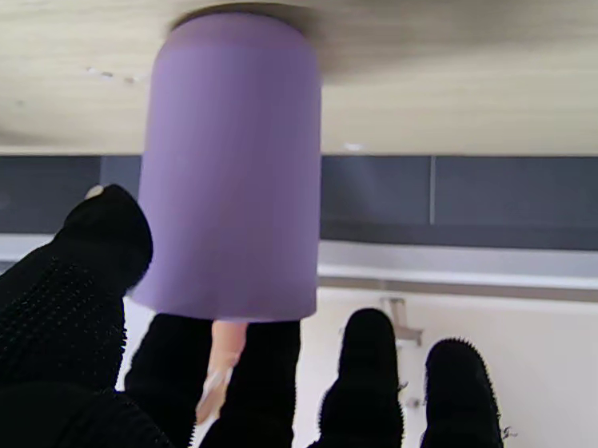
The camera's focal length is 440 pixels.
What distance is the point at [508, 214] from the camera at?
It's roughly 17.9 in from the lens.
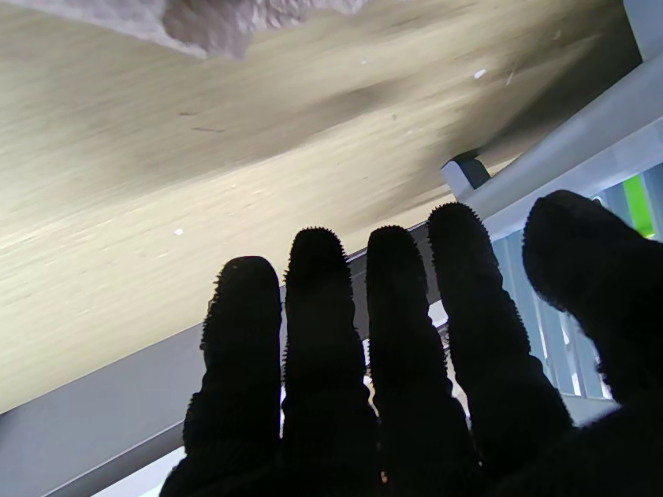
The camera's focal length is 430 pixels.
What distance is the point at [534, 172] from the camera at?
It's roughly 7.9 in from the lens.
